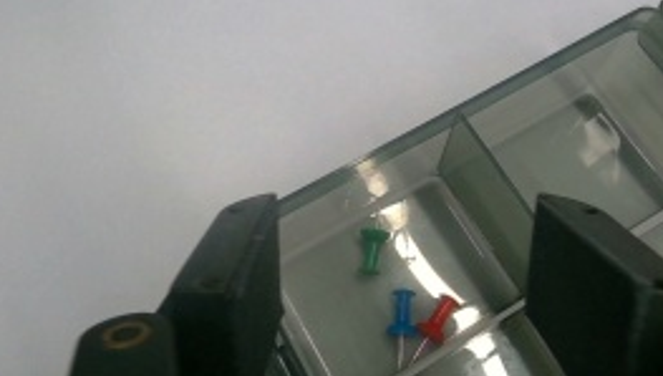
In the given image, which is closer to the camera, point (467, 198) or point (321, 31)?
point (467, 198)

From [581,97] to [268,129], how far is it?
0.105 meters

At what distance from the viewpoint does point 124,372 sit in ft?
0.201

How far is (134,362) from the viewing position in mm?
63

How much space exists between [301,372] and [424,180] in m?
0.069

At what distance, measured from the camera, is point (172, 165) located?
0.181 meters

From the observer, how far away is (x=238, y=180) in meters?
0.178

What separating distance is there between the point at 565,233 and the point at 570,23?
13.7cm

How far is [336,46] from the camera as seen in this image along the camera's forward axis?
0.195m

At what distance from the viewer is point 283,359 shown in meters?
0.151

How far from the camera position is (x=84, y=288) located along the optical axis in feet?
0.551

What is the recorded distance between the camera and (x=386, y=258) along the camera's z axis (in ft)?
0.542

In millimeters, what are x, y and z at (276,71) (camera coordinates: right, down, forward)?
(-19, -40, 192)

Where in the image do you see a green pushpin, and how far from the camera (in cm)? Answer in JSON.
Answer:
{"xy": [371, 251], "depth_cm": 16.3}

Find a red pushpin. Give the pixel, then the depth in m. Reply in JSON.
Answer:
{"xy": [437, 316], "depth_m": 0.156}

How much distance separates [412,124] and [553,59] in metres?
0.052

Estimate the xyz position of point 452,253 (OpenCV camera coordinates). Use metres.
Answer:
(0.037, 0.020, 0.165)

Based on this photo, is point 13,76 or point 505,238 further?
point 13,76

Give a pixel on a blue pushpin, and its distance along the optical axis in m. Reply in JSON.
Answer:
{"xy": [404, 311], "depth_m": 0.156}
